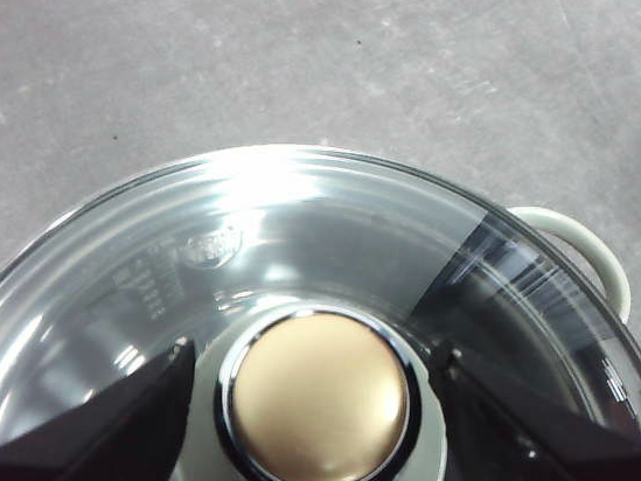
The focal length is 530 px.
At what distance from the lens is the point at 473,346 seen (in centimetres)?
23.0

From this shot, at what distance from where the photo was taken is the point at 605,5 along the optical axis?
0.524 metres

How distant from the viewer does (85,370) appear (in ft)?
0.666

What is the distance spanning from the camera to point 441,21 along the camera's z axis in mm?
497

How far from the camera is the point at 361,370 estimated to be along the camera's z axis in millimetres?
119

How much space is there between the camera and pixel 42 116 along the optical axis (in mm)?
405

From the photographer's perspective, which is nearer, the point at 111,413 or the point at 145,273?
the point at 111,413

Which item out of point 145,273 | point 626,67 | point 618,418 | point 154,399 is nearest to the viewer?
point 154,399

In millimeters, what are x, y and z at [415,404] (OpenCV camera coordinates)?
(21, 36, 118)

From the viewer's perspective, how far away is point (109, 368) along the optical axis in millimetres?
211

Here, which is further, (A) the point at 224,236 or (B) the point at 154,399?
(A) the point at 224,236

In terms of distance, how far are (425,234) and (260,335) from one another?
0.392 feet

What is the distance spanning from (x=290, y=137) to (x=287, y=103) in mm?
36

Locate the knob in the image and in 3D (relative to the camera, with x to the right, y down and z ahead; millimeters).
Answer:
[318, 403], at (-1, 35, 115)

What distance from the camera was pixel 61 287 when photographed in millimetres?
195

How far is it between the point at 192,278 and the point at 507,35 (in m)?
0.401

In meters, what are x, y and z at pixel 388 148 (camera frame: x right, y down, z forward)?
(0.052, -0.071, 0.412)

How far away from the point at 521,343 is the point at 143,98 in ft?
1.115
